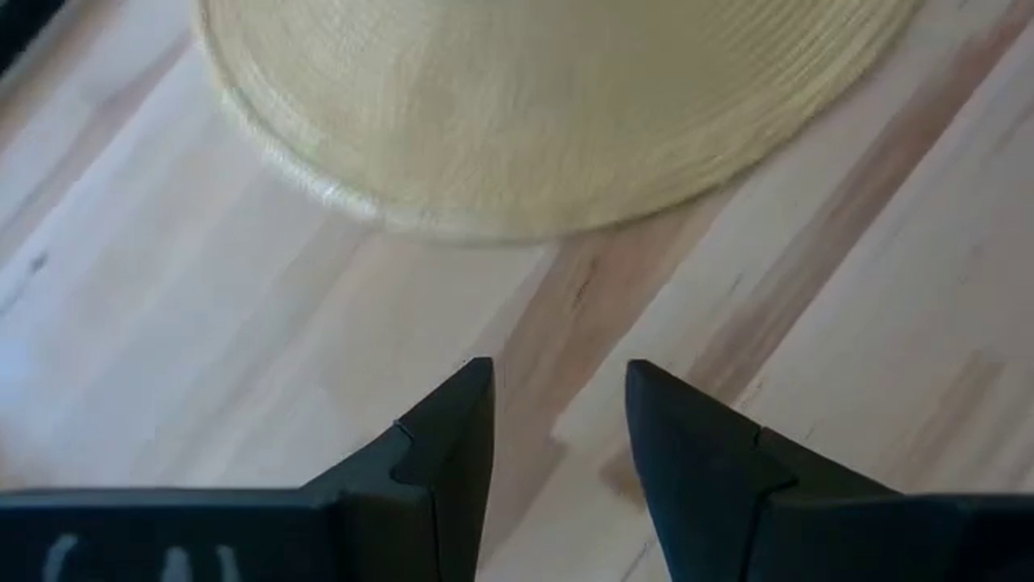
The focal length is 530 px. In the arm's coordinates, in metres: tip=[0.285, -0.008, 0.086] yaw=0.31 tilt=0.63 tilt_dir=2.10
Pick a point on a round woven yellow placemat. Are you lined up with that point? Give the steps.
Round woven yellow placemat: pixel (550, 112)
Spot straight below the gripper: (585, 408)
Gap right in the image ≈ -0.011 m
Gap up in the image ≈ 0.119 m
Image right, in the arm's axes = (cos(yaw), sin(yaw)) = (cos(0.31), sin(0.31)) = (0.952, 0.305)
Image up, in the arm's axes = (-sin(yaw), cos(yaw)) = (-0.305, 0.952)
Move = gap right × image right + gap up × image up = -0.011 × (0.952, 0.305) + 0.119 × (-0.305, 0.952) = (-0.047, 0.110) m
Target = tip + move = (0.285, -0.008) + (-0.047, 0.110) = (0.238, 0.102) m
Distance to move = √((-0.047)² + 0.110²) = 0.120 m
Lined up (within 0.02 m)? 0.120 ≥ 0.02, so no
